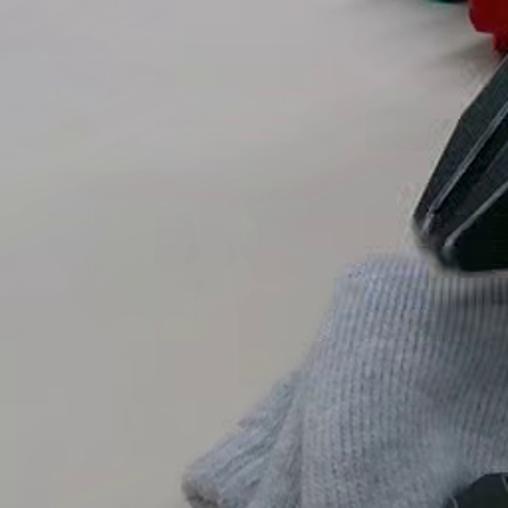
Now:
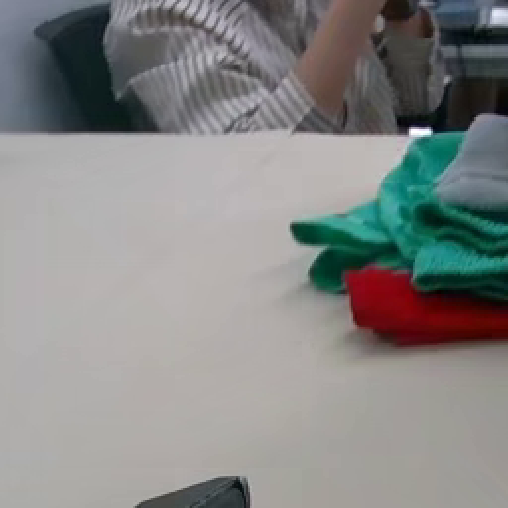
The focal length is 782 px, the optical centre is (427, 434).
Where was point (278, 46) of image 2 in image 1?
out of view
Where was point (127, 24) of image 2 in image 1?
out of view
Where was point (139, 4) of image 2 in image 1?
out of view
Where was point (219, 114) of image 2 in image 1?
out of view
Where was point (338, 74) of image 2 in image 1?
out of view
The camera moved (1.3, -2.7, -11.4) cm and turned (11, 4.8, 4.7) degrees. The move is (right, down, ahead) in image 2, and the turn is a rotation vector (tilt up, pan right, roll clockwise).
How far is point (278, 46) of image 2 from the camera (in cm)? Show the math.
In image 1: out of view, so can't triangulate
Estimated depth ≈ 95.9 cm
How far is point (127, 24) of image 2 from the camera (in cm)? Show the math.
In image 1: out of view, so can't triangulate
Estimated depth ≈ 88.5 cm
